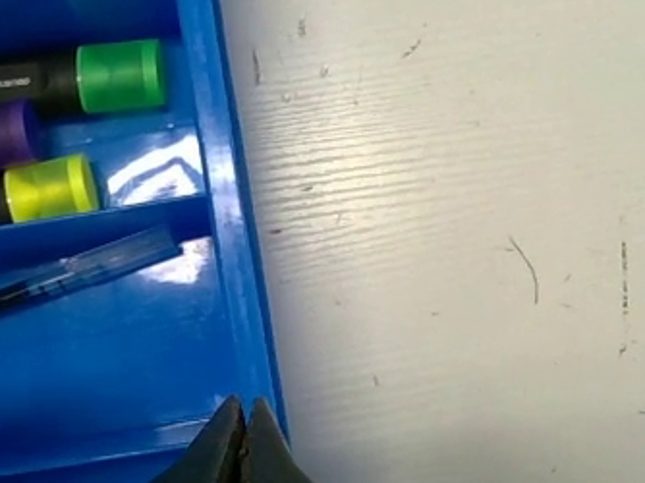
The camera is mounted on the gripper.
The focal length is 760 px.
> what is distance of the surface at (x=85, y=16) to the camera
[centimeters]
29.1cm.
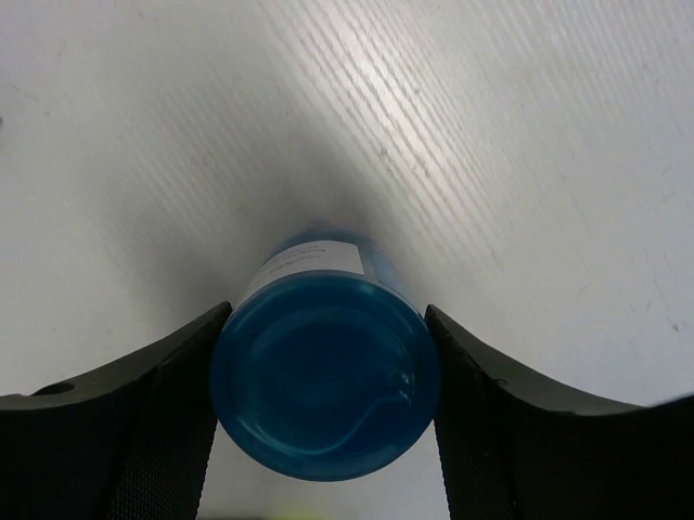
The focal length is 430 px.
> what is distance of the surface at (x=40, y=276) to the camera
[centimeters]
18.5cm.
